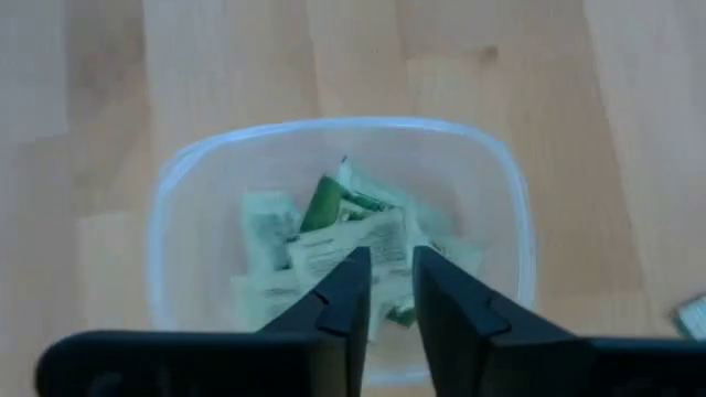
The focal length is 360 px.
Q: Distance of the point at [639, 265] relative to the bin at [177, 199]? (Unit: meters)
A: roughly 0.236 m
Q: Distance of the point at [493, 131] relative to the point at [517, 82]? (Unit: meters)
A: roughly 0.029 m
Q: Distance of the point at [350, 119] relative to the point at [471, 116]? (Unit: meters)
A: roughly 0.063 m
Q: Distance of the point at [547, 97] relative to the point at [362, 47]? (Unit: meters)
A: roughly 0.100 m
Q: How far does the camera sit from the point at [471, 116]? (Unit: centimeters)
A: It's about 18.4 cm away.
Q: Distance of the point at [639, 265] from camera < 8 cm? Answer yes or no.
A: No
